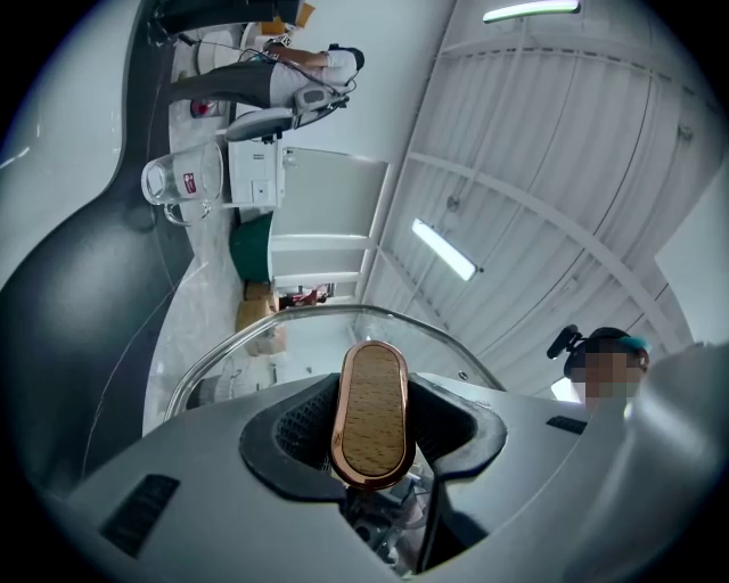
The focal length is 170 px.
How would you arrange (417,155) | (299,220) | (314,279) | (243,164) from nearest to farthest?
1. (243,164)
2. (417,155)
3. (299,220)
4. (314,279)

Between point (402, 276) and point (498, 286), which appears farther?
point (402, 276)

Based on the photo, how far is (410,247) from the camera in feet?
9.981

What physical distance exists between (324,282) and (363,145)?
2942 millimetres

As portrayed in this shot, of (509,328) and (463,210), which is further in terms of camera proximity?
(463,210)

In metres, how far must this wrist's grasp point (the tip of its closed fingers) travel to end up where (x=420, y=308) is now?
2.661

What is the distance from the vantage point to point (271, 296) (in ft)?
9.051

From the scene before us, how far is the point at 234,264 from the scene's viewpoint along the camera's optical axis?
225.0 cm

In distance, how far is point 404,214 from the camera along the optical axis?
3.073m

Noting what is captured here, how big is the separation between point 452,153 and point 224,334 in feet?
12.568

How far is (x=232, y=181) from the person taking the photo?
1579 mm

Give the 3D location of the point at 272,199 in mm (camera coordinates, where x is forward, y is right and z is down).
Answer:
(1960, -1301, -1197)

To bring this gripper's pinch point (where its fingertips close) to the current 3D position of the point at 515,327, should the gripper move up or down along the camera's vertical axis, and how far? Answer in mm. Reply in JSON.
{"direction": "down", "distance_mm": 340}

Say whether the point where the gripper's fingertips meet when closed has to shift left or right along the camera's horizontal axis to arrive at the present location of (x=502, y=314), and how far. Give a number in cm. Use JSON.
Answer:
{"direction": "right", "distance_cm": 144.1}

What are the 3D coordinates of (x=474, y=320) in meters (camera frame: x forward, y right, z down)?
(1.978, 1.305, 0.389)

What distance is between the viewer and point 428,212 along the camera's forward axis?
251.1cm

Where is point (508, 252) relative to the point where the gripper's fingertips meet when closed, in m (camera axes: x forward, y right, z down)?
(1.400, 1.432, -0.449)

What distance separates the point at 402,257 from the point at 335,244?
1.392 meters

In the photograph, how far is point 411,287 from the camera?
295.8 centimetres

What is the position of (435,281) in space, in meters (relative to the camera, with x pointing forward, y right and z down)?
(2.552, 0.991, -0.124)

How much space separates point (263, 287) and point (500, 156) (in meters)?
3.878

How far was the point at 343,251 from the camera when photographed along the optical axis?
12.206 feet

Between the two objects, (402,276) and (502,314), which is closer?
(502,314)

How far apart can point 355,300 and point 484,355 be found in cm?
355.4

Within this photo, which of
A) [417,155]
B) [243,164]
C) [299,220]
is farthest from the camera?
[299,220]

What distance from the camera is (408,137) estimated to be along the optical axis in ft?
7.789

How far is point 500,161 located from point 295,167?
109.53 inches
